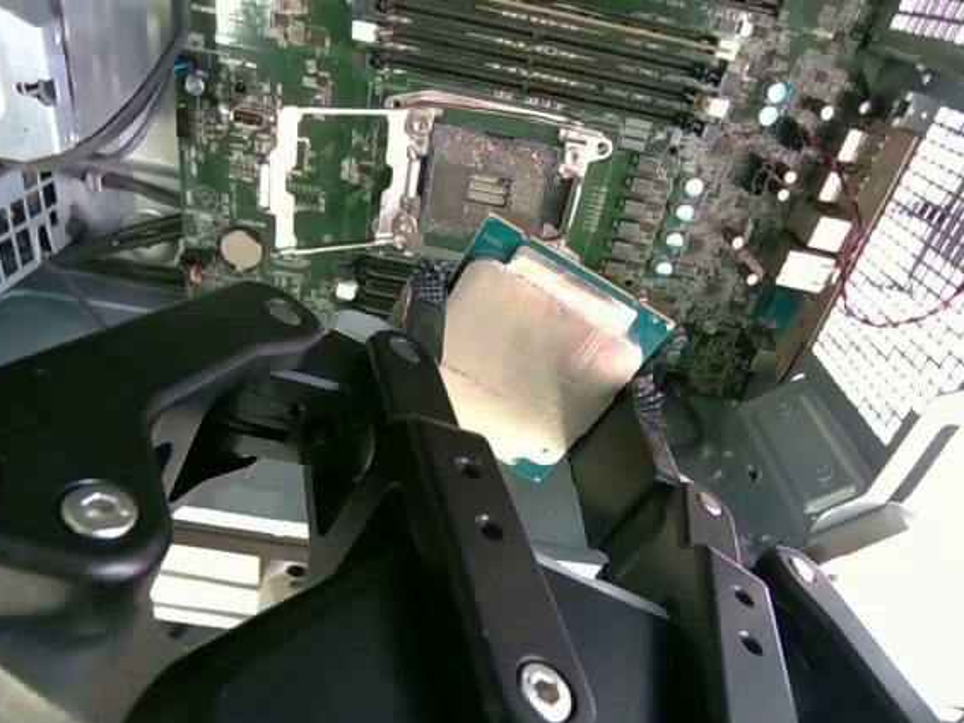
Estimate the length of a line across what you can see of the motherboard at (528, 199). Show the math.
Physical span ≈ 30.0 cm
Edge pixels: (185, 199), (836, 199)
Apparent span = 836 - 185 = 651 px
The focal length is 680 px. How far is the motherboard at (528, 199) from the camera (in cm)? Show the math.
Depth = focal length * physical span / apparent span = 680 * 30.0 / 651 = 31.3 cm
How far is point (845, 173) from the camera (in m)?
0.29
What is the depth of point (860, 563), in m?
0.25
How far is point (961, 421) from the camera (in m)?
0.22
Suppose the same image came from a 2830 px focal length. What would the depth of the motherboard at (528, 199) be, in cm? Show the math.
Depth = focal length * physical span / apparent span = 2830 * 30.0 / 651 = 130.4 cm
